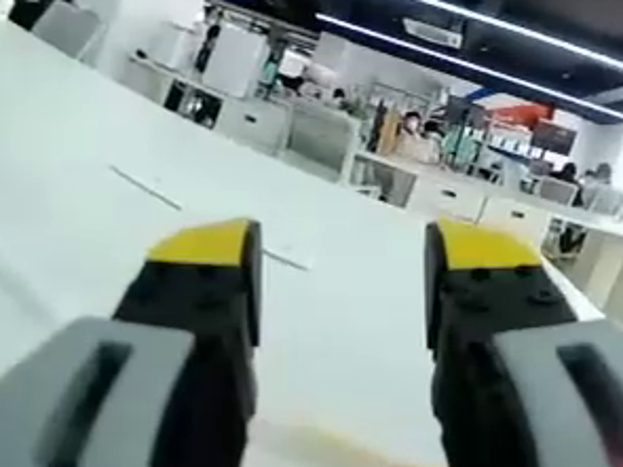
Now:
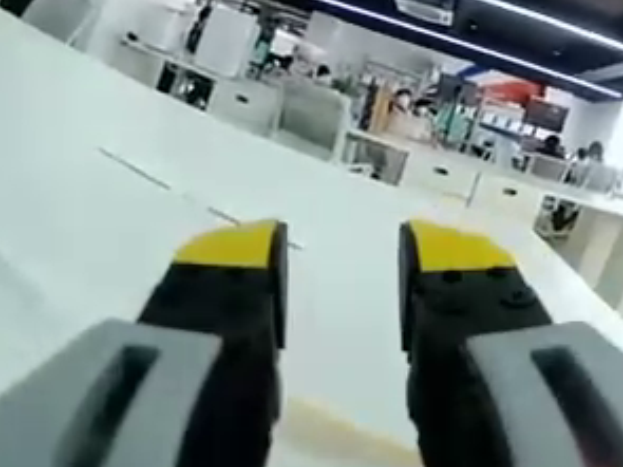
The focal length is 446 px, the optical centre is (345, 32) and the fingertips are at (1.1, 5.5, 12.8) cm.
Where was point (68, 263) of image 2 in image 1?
[77, 278]
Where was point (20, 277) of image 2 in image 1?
[28, 292]
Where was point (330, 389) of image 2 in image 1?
[334, 406]
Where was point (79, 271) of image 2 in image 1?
[86, 286]
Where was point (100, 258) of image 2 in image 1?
[107, 274]
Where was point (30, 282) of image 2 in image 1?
[41, 298]
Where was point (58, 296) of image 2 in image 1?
[66, 311]
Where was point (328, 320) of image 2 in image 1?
[335, 337]
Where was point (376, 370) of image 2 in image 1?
[382, 387]
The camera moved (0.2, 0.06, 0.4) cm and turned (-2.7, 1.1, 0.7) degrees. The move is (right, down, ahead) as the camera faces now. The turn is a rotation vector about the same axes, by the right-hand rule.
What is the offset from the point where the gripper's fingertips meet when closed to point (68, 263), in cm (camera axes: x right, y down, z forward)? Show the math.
In image 1: (77, 278)
Lens distortion: too large to triangulate
Depth by eye ≈ 24.0 cm
Right of the camera ≈ -19.7 cm
Down from the camera ≈ 16.4 cm
From the fingertips = (right, down, depth) − fingertips = (-19.7, 16.4, 24.0) − (1.1, 5.5, 12.8) = (-20.8, 10.9, 11.2) cm
Between the fingers? no
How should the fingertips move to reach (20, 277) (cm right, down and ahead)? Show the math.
In image 1: (28, 292)
Lens distortion: too large to triangulate
Depth by eye ≈ 19.3 cm
Right of the camera ≈ -20.6 cm
Down from the camera ≈ 15.5 cm
From the fingertips = (right, down, depth) − fingertips = (-20.6, 15.5, 19.3) − (1.1, 5.5, 12.8) = (-21.7, 10.0, 6.5) cm
Between the fingers? no
